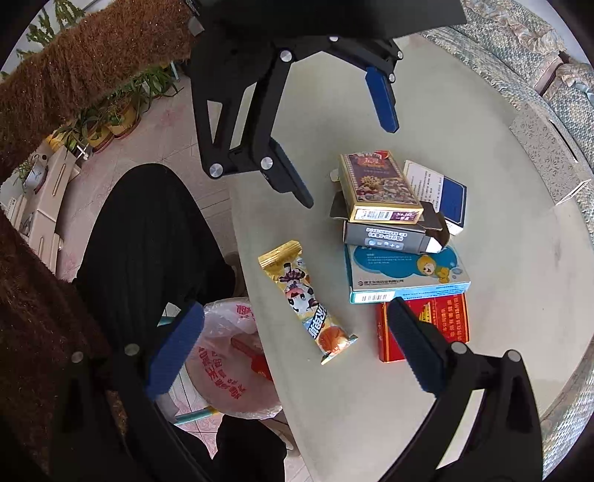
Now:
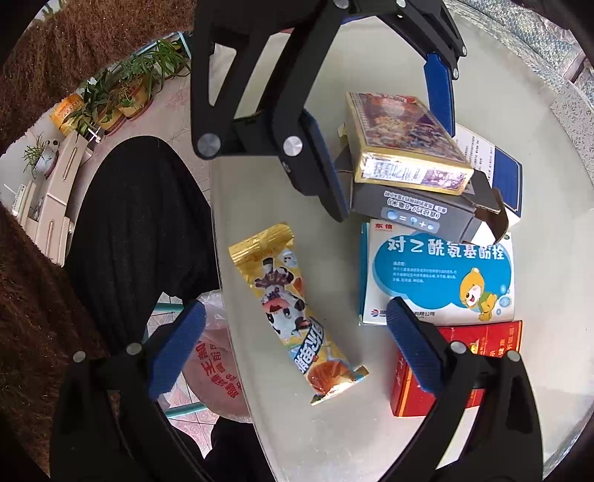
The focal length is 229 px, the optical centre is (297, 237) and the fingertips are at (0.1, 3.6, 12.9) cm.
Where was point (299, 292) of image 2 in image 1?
[309, 283]
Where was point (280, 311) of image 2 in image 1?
[298, 296]
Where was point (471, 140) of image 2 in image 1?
[424, 175]
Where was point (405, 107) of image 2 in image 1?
[380, 164]
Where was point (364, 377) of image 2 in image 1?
[356, 338]
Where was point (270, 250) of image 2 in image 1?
[287, 258]
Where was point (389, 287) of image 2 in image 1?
[366, 267]
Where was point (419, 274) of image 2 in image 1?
[385, 259]
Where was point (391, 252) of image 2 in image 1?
[364, 249]
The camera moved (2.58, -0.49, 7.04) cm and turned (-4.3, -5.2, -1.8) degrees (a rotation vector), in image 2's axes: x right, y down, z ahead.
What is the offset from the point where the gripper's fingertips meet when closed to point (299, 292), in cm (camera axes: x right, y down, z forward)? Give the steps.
Same point in image 1: (309, 283)
Lens distortion: small
Without the rotation = (309, 283) rotated by (4.3, 5.2, 1.8) degrees = (329, 266)
Shift in x = 329 − 299 = 30 px
Pixels from centre = 329 − 297 = 32 px
Depth = (focal length × move right − pixels from centre × move ahead) / shift = (229 × 2.58 − 32 × 7.04) / 30 = (590.82 − 225.28) / 30 = 365.54 / 30 = 12.2 cm
Right of the camera = (x − centre x) × depth / focal length = (299 − 297) × 12.2 / 229 = 0.1 cm
Down from the camera = (y − centre y) × depth / focal length = (292 − 237) × 12.2 / 229 = 2.9 cm
From the fingertips = (right, down, depth) − fingertips = (0.1, 2.9, 12.2) − (0.1, 3.6, 12.9) = (0.0, -0.7, -0.7) cm
If I closed now, would that point be between the fingertips? yes
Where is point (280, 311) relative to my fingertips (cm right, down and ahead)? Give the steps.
Same point in image 1: (298, 296)
Lens distortion: small
Without the rotation = (298, 296) rotated by (4.3, 5.2, 1.8) degrees = (317, 279)
Shift in x = 317 − 280 = 37 px
Pixels from centre = 317 − 297 = 20 px
Depth = (focal length × move right − pixels from centre × move ahead) / shift = (229 × 2.58 − 20 × 7.04) / 37 = (590.82 − 140.8) / 37 = 450.02 / 37 = 12.2 cm
Right of the camera ≈ -1.0 cm
Down from the camera ≈ 4.1 cm
From the fingertips = (right, down, depth) − fingertips = (-1.0, 4.1, 12.2) − (0.1, 3.6, 12.9) = (-1.1, 0.5, -0.7) cm
If I closed now, would that point be between the fingertips? yes
